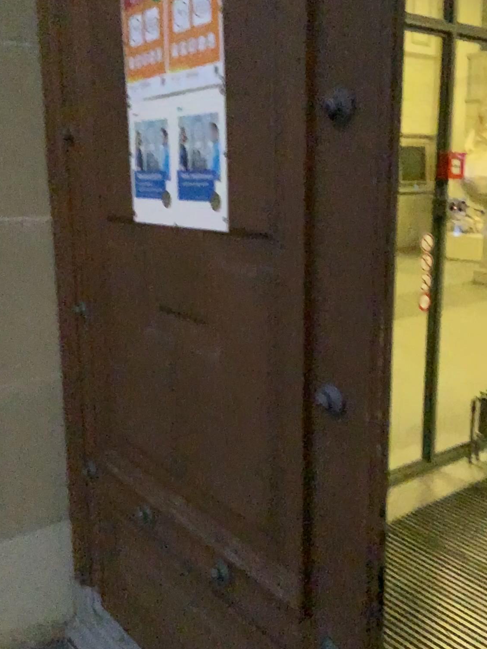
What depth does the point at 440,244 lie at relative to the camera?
12.0 ft

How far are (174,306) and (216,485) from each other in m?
0.44

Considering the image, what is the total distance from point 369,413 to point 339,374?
98 mm

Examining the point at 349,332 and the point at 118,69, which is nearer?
the point at 349,332

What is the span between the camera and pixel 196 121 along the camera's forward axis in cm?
151

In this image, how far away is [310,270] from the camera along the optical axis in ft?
4.16

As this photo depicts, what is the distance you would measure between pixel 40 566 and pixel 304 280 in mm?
1615

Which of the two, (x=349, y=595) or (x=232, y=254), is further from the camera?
(x=232, y=254)

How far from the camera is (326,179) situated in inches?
47.7

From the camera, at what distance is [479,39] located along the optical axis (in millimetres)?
3565

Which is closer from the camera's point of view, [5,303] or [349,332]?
[349,332]

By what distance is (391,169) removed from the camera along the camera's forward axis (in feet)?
3.51

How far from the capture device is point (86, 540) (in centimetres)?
235

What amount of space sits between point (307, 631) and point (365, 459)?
48cm

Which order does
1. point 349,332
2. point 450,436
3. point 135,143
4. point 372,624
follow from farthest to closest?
point 450,436 → point 135,143 → point 372,624 → point 349,332

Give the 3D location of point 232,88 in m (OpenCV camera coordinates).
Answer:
(-0.02, -0.48, 1.39)

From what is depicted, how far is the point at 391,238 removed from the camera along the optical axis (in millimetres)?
1124

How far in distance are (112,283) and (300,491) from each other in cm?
87

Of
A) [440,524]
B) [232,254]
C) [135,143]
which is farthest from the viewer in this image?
[440,524]

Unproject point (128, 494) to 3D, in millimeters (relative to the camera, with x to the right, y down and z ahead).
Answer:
(-337, 501, 2052)

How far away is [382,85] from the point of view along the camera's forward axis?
1049 mm

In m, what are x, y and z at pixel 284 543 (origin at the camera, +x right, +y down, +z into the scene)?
(0.09, 0.46, 1.47)

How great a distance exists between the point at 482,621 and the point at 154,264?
1.84m
